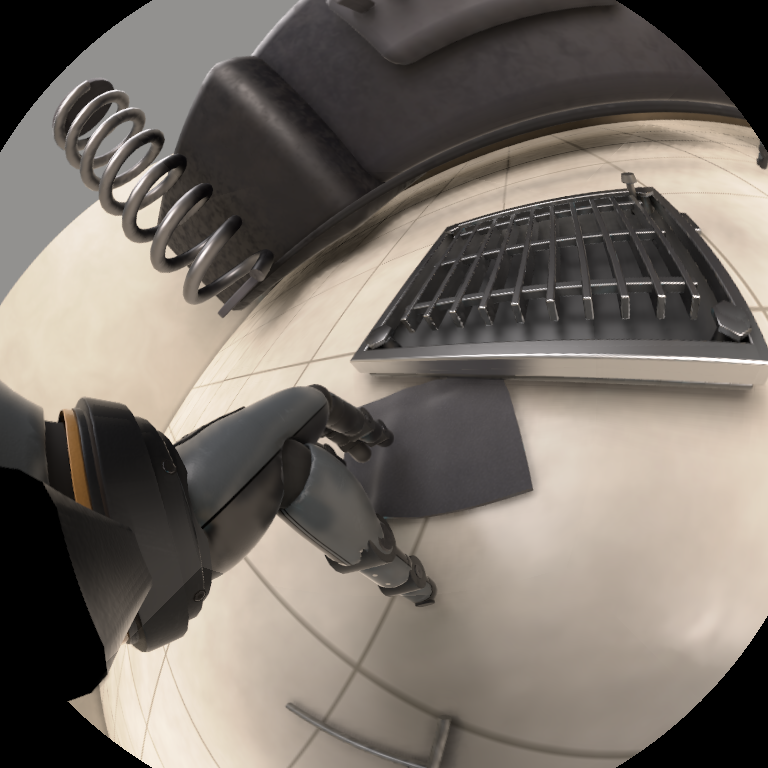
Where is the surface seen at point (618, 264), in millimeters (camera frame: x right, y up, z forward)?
(194, 99, 148)

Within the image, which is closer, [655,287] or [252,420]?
[252,420]

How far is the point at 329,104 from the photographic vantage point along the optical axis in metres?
0.50

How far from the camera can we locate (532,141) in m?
1.00

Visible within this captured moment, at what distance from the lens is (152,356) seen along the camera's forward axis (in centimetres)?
135.2

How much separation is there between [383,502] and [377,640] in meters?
0.11

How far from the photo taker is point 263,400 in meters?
0.10

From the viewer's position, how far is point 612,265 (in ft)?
0.50

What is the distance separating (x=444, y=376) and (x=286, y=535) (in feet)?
0.75

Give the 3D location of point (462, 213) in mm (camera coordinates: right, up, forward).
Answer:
(199, 432, 571)

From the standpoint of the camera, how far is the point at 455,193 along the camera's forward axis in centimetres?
78.3

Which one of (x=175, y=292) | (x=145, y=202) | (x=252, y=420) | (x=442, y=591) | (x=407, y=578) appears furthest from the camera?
(x=175, y=292)

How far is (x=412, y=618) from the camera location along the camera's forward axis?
0.13 meters

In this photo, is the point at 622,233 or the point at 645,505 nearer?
the point at 645,505

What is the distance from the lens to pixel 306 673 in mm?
121

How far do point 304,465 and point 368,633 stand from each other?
0.520 feet

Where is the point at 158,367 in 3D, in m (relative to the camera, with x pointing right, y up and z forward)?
(-1.531, 0.112, 1.387)

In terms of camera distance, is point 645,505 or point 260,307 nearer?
point 645,505

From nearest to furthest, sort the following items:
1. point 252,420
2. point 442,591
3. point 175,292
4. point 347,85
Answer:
point 252,420
point 442,591
point 347,85
point 175,292

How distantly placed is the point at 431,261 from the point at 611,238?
264 mm

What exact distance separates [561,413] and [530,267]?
0.16 metres

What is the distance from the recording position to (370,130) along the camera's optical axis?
1.840 feet

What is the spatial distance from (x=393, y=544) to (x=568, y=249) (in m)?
0.35
